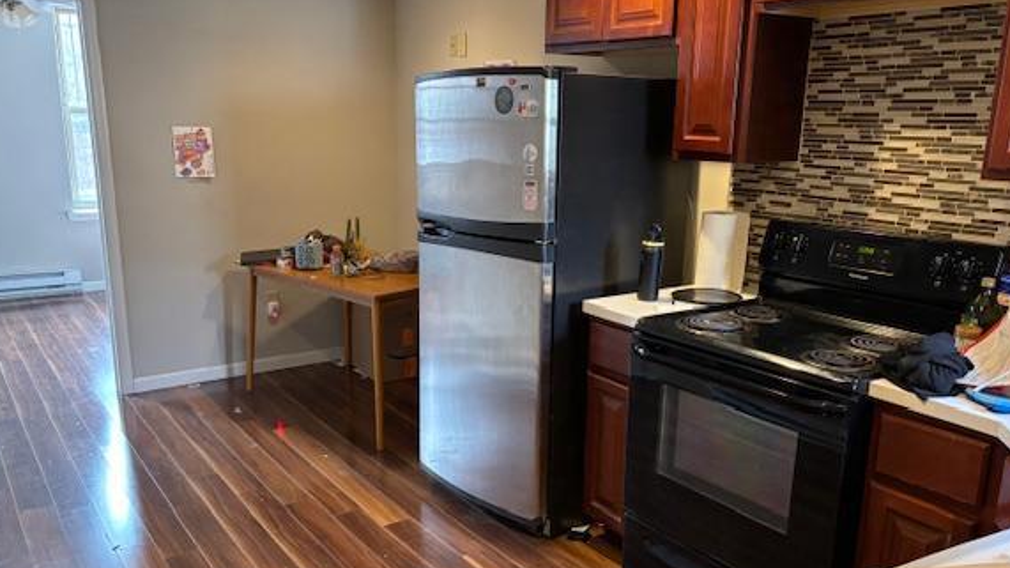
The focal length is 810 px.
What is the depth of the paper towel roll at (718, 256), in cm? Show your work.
Endpoints: (725, 209), (718, 288)
Real size ≈ 27.2 cm
Size in pixels = √((725 − 718)² + (288 − 209)²) = 79 px
Depth = focal length × real size ÷ size in pixels = 810 × 27.2 ÷ 79 = 278.9 cm
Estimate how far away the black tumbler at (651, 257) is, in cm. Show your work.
Endpoints: (655, 223), (647, 302)
Real size ≈ 26.2 cm
Size in pixels = √((655 − 647)² + (302 − 223)²) = 79 px
Depth = focal length × real size ÷ size in pixels = 810 × 26.2 ÷ 79 = 268.6 cm
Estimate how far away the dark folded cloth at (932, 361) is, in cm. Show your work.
Endpoints: (880, 365), (973, 365)
Real size ≈ 20.9 cm
Size in pixels = 973 − 880 = 93 px
Depth = focal length × real size ÷ size in pixels = 810 × 20.9 ÷ 93 = 182.0 cm
